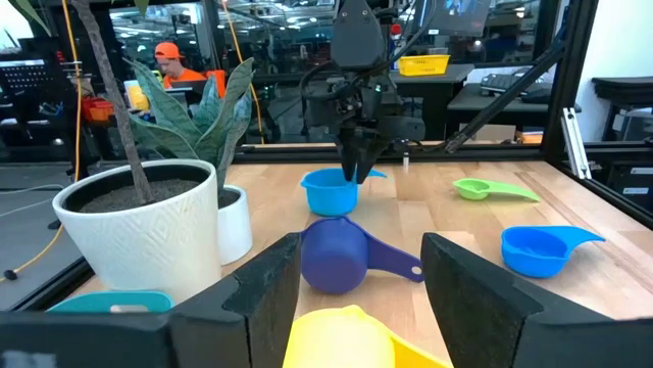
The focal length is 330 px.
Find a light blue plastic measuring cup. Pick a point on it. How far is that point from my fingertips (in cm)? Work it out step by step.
Where the fingertips would meet: at (360, 245), depth ≈ 11.0 cm
Light blue plastic measuring cup: at (331, 191), depth ≈ 50.0 cm
Forward = object depth - fingertip depth = 50.0 - 11.0 = 39.0 cm
Right of the fingertips ≈ -0.7 cm
Down from the fingertips ≈ -1.3 cm
Straight-line distance = sqrt(forward^2 + right^2 + down^2) = sqrt(39.0^2 + (-0.7)^2 + (-1.3)^2) = 39.0 cm
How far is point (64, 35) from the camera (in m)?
1.668
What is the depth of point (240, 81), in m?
0.326
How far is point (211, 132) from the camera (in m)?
0.354
